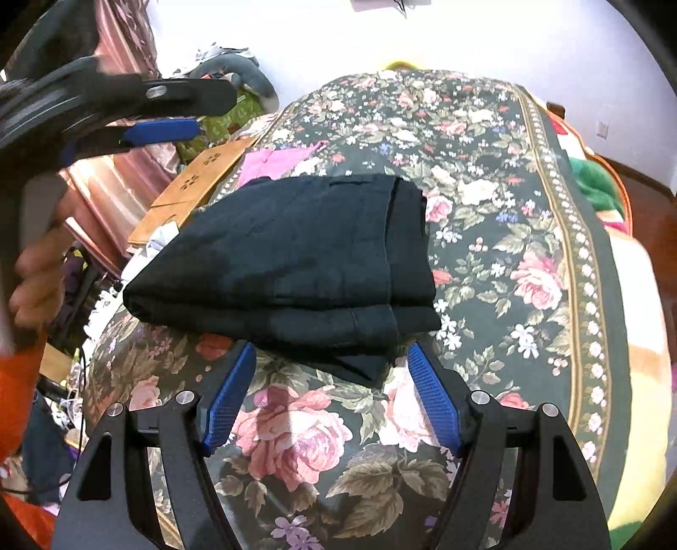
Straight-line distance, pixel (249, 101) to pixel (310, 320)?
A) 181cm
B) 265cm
A
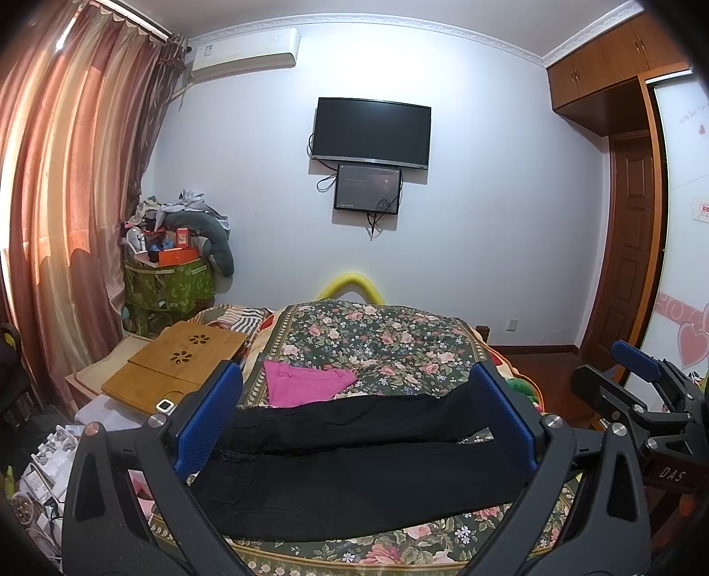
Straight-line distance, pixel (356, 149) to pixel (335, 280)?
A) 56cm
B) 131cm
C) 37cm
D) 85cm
D
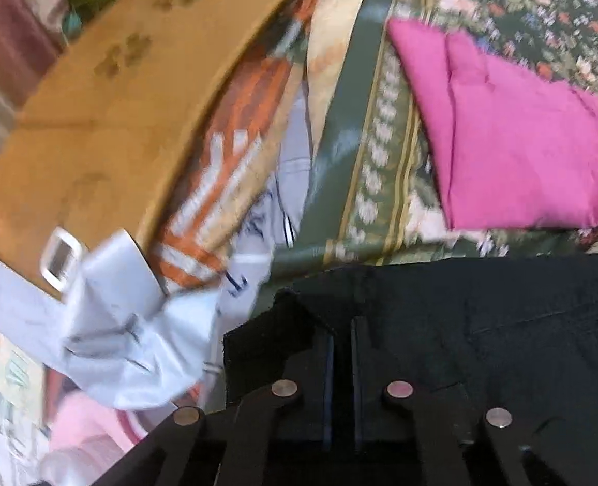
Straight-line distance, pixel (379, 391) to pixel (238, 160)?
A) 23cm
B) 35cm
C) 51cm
A
